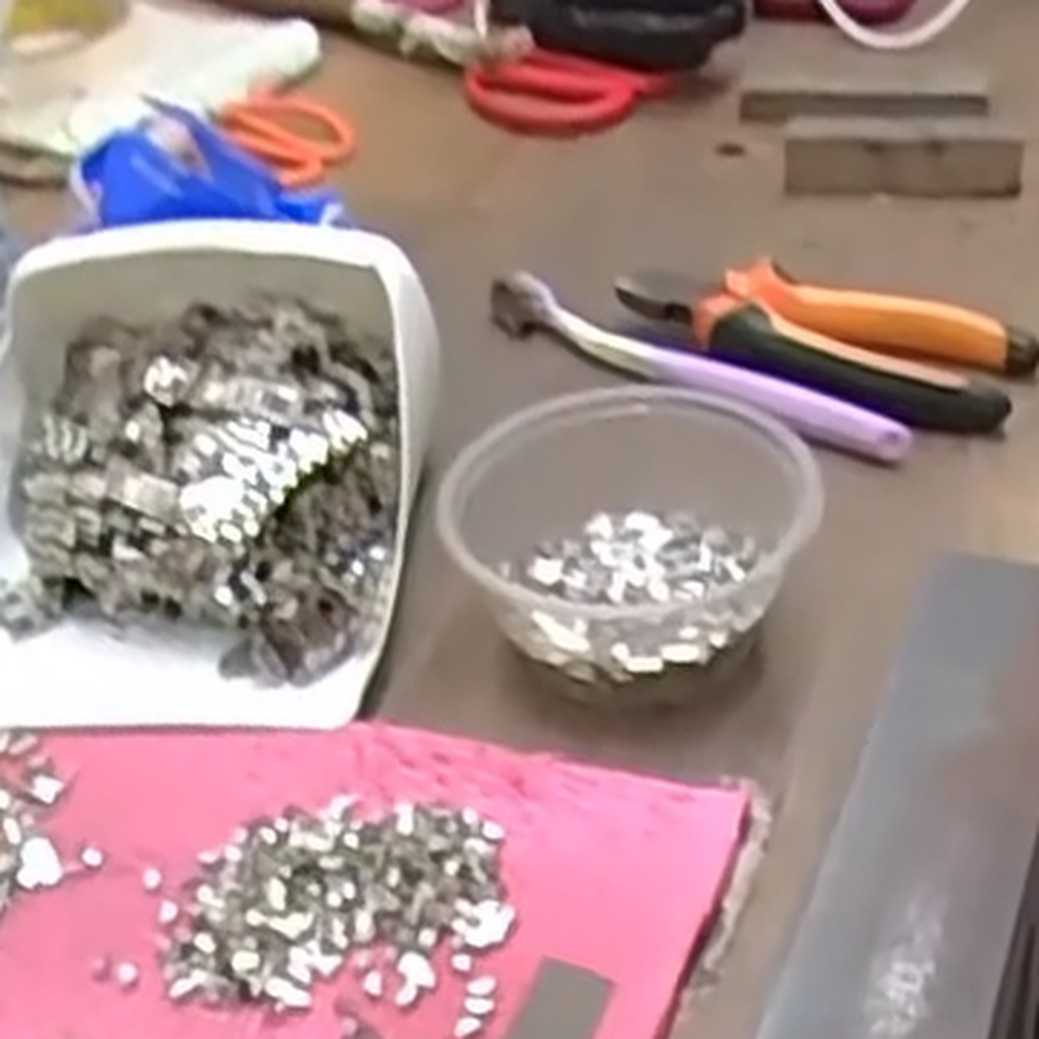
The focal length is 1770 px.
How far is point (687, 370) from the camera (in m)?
0.629
